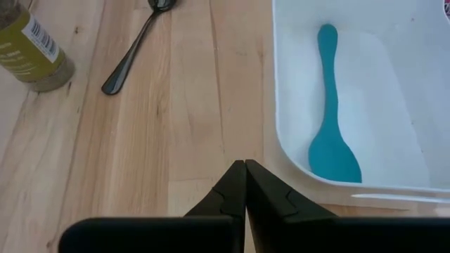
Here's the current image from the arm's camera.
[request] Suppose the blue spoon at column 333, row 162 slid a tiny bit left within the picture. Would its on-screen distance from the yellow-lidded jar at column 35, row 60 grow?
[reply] No.
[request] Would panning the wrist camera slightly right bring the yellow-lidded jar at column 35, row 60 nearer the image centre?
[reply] No.
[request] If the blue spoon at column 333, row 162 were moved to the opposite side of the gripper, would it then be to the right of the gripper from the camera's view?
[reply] No.
